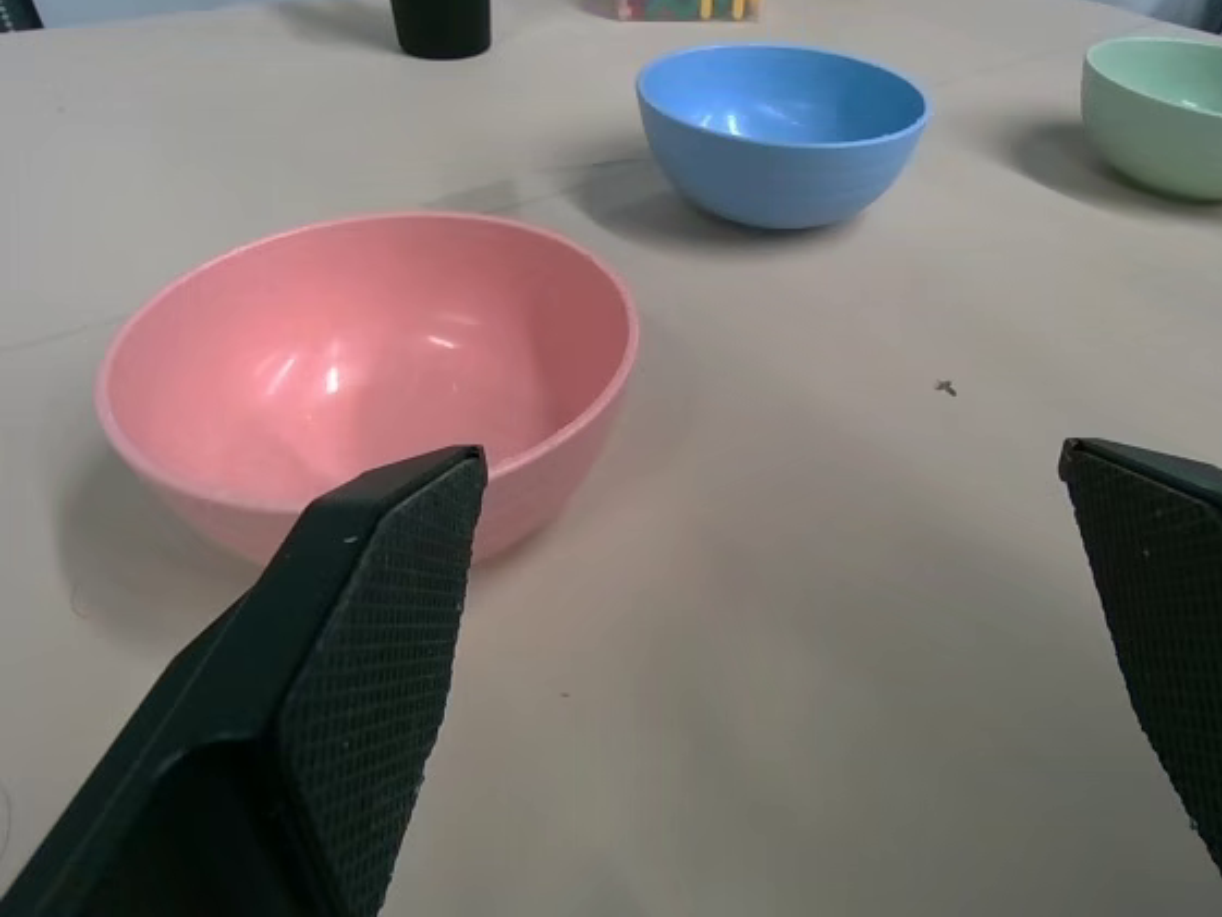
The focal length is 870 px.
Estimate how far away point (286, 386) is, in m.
0.266
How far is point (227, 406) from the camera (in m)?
0.247
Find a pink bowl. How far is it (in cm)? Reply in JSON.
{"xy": [364, 375], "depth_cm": 28.0}
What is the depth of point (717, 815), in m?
0.184
